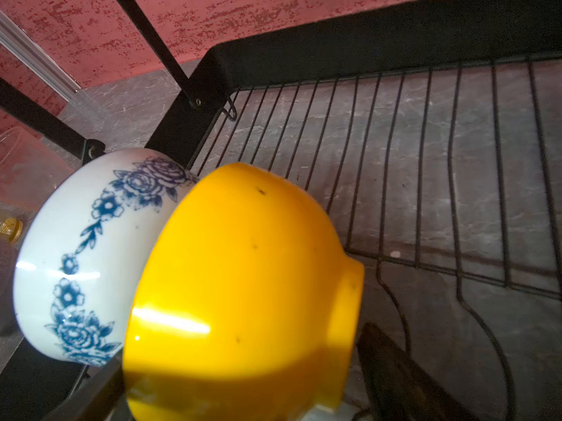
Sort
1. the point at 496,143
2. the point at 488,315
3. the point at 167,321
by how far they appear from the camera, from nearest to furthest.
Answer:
the point at 167,321 → the point at 488,315 → the point at 496,143

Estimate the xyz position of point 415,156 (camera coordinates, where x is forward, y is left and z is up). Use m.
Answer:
(0.188, -0.099, 0.038)

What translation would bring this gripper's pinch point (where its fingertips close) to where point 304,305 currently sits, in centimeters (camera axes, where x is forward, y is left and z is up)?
(-2.2, -1.8, 2.1)

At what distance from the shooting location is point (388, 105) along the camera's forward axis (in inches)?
8.52

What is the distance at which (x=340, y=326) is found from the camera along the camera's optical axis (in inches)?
3.05

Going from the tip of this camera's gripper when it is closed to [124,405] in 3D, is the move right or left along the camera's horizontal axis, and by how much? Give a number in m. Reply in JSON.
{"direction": "left", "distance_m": 0.042}

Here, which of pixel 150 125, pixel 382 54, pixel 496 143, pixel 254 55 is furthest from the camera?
pixel 150 125

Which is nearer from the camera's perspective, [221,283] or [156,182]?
[221,283]

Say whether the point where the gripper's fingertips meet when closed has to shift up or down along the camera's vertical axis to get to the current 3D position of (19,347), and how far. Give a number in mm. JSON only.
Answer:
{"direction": "down", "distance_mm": 27}

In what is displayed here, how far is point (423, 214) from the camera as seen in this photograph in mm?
169

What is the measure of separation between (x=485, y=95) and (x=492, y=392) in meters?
0.184

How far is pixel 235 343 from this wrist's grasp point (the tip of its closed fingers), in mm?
33

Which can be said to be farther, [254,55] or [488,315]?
[254,55]

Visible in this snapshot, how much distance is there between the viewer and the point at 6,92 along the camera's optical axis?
0.099 meters

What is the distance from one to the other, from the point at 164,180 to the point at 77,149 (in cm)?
7.3

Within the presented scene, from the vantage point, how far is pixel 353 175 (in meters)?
0.195

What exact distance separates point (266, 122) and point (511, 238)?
0.204 m

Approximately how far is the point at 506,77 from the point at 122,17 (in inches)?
20.49

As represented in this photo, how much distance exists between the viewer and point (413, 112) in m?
0.206

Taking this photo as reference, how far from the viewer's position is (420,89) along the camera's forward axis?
8.42 inches

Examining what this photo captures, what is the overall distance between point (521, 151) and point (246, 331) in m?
0.205

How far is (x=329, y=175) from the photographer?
201 millimetres

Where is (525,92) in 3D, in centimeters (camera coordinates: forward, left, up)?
(18.8, -17.3, 7.9)

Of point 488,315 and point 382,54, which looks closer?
point 488,315

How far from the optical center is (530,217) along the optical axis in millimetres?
153

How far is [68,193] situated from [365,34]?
0.701 ft

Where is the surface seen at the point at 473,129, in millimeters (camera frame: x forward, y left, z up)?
(186, -137, 55)
